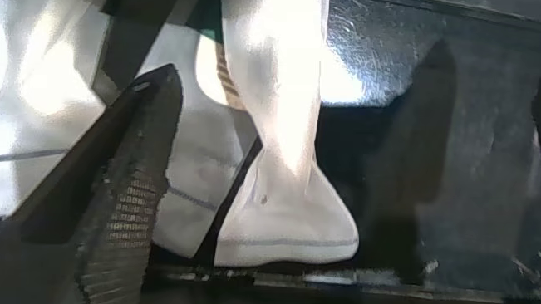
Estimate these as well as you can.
Is pixel (442, 57) nearer than 40 centimeters to the camera or not? Answer yes or no.
yes
Compare the depth of pixel (464, 58) and pixel (296, 19). Which is farther?
Pixel (464, 58) is more distant.
Could you estimate how far pixel (310, 8) is from the camera?
Close to 15.0 centimeters.
What is the distance between pixel (439, 53) and pixel (442, 57), measured point to point?
Roughly 0.2 centimeters.
